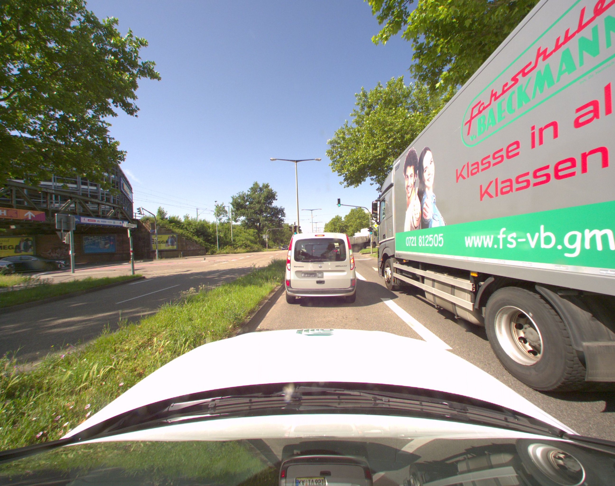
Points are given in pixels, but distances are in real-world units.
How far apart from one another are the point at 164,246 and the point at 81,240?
10.2 metres

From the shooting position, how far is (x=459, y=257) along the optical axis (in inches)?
136

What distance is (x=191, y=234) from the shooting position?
4375 cm

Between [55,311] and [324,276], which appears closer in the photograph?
[324,276]

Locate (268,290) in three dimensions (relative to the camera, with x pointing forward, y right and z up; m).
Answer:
(6.39, -1.20, -1.34)

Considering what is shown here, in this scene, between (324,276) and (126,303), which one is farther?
(126,303)

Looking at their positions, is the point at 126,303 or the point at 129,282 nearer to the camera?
the point at 126,303

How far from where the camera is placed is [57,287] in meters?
9.28

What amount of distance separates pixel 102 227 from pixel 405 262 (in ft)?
136

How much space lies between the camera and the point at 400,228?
19.1 feet

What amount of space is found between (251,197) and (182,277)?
62.0 metres

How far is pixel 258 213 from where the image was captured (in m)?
73.0

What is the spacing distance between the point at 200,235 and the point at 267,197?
31.1 metres

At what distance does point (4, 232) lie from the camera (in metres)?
30.1

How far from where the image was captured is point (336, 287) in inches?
211

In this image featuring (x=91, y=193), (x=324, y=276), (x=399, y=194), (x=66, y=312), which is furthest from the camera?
(x=91, y=193)

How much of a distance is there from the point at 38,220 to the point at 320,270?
3524cm

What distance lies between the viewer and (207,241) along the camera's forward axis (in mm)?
45445

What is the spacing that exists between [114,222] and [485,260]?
43697 mm

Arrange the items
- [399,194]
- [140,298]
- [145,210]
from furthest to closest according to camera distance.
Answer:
[145,210] > [140,298] > [399,194]

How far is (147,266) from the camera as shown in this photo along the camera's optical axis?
75.9ft

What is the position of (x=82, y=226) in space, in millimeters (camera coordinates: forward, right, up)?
(29389, -29265, 1954)

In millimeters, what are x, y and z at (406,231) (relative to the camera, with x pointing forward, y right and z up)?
(5586, 2295, 242)
